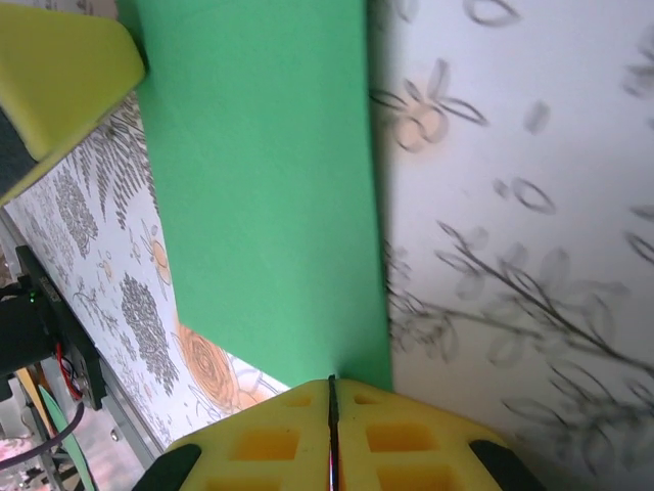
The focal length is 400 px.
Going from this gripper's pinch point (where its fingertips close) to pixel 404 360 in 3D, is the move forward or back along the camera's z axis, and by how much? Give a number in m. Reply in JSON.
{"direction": "back", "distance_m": 0.017}

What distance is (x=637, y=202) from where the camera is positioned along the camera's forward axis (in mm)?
44

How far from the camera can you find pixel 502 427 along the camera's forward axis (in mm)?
65

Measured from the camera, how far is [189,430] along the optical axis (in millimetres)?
191

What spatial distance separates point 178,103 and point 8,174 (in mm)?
43

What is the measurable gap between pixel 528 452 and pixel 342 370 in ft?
0.130

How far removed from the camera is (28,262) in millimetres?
391

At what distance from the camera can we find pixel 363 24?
60mm

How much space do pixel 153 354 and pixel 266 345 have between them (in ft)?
0.370

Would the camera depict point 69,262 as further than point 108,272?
Yes

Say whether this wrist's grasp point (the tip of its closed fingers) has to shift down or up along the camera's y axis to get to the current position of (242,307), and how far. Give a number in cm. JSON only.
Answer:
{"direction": "up", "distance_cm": 1.8}

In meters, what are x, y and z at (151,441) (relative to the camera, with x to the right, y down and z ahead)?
(-0.119, 0.131, 0.263)

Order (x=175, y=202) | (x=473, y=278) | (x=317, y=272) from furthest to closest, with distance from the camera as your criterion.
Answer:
1. (x=175, y=202)
2. (x=317, y=272)
3. (x=473, y=278)

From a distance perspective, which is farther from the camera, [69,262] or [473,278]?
[69,262]

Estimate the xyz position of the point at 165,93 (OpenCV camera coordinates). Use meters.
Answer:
(-0.046, -0.042, 0.110)

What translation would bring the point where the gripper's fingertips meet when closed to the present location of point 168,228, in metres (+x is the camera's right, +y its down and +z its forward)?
(-0.057, -0.041, 0.043)

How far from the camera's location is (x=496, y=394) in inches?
2.52

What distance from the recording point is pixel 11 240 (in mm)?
476

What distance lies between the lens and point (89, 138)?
0.169 metres

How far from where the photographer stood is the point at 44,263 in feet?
1.192

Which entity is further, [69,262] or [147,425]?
[69,262]

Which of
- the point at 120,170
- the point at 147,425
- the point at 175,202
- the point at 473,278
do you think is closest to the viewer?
the point at 473,278

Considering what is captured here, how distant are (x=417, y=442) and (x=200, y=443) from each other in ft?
0.122

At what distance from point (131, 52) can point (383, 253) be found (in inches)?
3.58

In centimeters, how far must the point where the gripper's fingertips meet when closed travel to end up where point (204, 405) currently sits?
9.4

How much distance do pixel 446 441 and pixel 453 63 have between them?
0.185 ft

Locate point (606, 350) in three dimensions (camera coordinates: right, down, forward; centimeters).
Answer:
(3.5, 1.3, 5.1)
